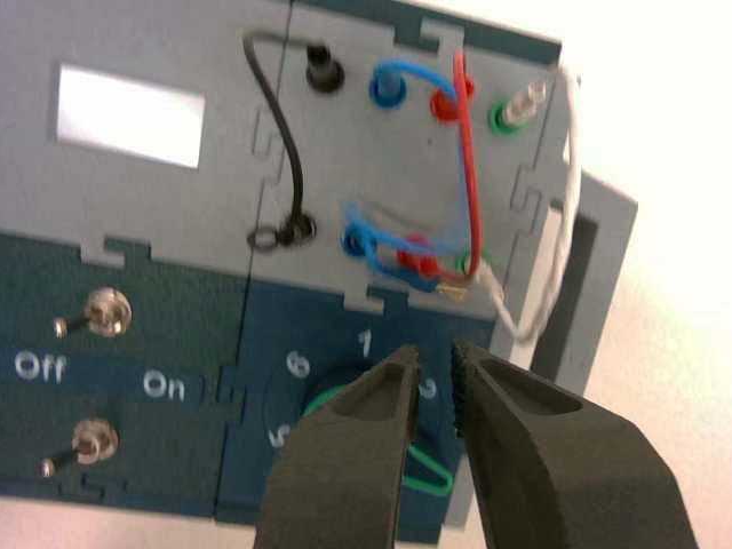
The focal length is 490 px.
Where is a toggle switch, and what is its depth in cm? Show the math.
Position in the image: (108, 313)
Edges: (92, 293), (92, 332)
Span in the image = 332 - 293 = 39 px
True span ≈ 1.5 cm
Depth = focal length × true span / span in the image = 490 × 1.5 / 39 = 18.8 cm
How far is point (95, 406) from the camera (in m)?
0.192
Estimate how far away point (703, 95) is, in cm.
28.1
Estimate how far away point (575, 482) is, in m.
0.071
